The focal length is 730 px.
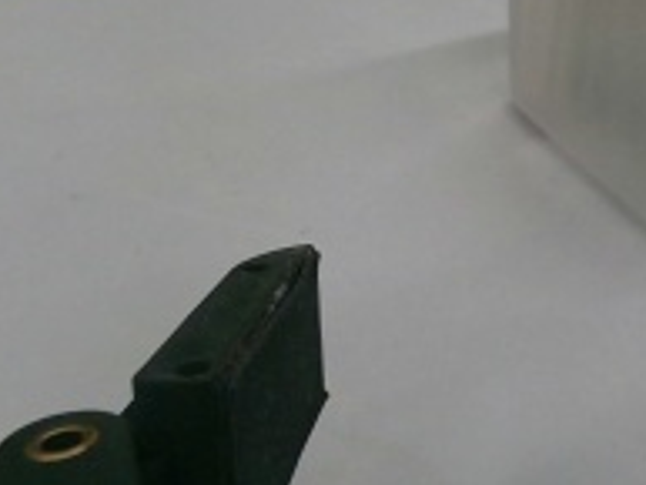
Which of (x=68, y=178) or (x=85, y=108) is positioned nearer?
(x=68, y=178)

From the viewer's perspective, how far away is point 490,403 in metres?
0.20

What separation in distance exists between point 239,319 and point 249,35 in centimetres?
28.5

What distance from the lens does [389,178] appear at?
269mm

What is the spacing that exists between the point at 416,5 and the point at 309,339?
0.30m

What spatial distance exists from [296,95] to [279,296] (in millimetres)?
232

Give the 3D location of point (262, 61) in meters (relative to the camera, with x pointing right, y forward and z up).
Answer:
(-0.025, 0.333, 0.080)

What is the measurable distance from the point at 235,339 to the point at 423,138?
8.48 inches

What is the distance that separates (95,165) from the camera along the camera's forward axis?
28.7cm

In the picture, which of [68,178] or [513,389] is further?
[68,178]

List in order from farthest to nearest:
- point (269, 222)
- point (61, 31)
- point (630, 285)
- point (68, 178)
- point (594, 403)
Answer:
1. point (61, 31)
2. point (68, 178)
3. point (269, 222)
4. point (630, 285)
5. point (594, 403)

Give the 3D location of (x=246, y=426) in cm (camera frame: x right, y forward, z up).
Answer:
(-0.8, 7.8, -1.9)

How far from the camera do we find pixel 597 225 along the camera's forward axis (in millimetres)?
242

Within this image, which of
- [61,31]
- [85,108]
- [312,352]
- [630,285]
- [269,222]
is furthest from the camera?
[61,31]

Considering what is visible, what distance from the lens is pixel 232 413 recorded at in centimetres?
7.4

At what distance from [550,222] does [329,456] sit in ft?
0.37

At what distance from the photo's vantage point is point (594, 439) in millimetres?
184

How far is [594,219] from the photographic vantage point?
0.803ft

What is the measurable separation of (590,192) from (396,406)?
115 millimetres

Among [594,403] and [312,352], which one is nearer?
[312,352]

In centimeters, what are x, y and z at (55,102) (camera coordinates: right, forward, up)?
(-10.4, 31.8, 5.6)

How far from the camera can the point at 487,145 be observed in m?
0.28

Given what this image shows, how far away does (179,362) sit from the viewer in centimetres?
7.7
